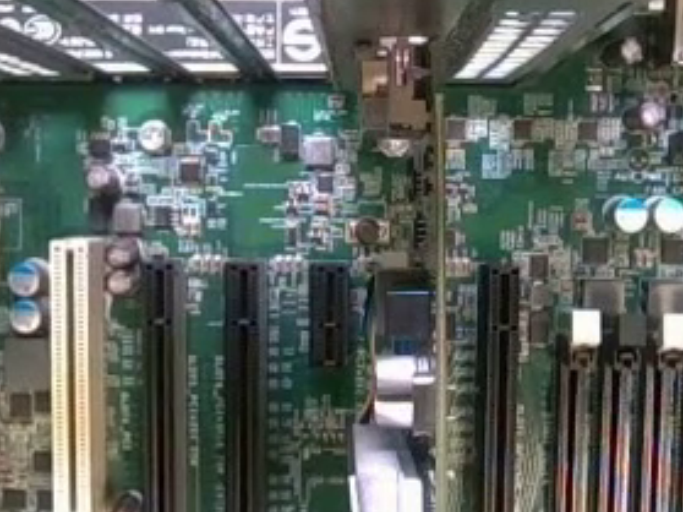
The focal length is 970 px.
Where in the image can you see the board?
(223, 160)

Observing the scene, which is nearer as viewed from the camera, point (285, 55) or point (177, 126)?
point (285, 55)

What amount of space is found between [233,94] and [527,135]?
0.235ft

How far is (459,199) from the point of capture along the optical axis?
0.235 m

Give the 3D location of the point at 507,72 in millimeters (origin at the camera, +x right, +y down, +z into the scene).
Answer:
(35, -39, 206)

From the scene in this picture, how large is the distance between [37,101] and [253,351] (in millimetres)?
81

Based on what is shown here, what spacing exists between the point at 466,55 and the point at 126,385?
4.73 inches

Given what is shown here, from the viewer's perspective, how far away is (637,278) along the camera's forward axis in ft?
0.771

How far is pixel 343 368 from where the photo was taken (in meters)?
0.238

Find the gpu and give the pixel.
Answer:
(392,454)

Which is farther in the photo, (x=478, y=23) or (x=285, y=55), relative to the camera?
(x=285, y=55)

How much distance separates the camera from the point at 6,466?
240 mm

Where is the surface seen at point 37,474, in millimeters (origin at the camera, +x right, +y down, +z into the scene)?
(-77, 55, 241)

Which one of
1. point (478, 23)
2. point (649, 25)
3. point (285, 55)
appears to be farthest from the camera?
point (649, 25)

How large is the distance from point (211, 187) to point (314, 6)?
10.4cm

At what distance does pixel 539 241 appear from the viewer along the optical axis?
23.5 centimetres

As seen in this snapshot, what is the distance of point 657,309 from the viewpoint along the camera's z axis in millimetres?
233

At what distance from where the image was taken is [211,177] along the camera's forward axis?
0.773 ft

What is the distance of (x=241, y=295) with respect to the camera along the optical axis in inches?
9.20
